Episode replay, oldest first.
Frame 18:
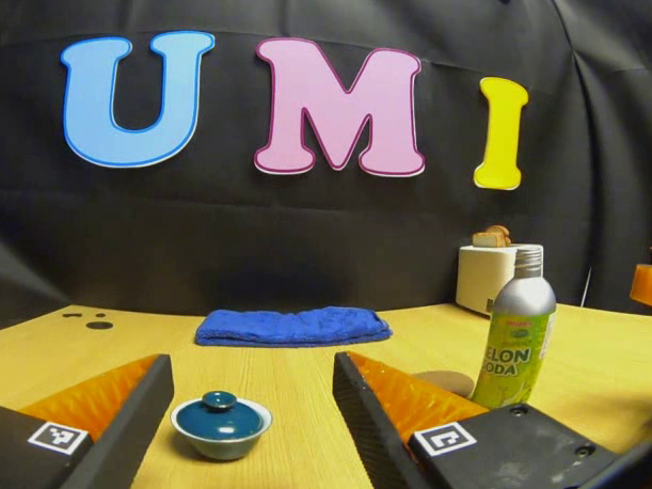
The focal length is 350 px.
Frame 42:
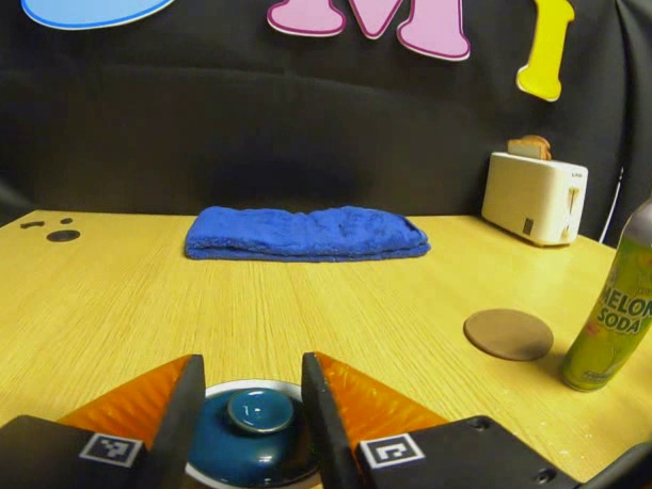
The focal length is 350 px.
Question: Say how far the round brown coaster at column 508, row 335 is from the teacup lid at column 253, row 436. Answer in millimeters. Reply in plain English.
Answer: I get 266 mm.

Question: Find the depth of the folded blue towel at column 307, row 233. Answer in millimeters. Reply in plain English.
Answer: The depth is 526 mm.

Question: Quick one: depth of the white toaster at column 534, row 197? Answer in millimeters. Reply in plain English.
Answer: About 595 mm from the camera.

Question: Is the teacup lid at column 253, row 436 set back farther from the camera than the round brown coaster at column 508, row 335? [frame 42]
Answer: no

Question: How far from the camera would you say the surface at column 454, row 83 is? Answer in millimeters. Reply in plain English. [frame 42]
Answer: 585 mm from the camera.

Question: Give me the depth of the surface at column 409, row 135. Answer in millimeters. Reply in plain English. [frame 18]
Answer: Depth: 772 mm.

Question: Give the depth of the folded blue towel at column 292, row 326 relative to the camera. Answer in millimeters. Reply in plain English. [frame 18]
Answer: That's 671 mm.

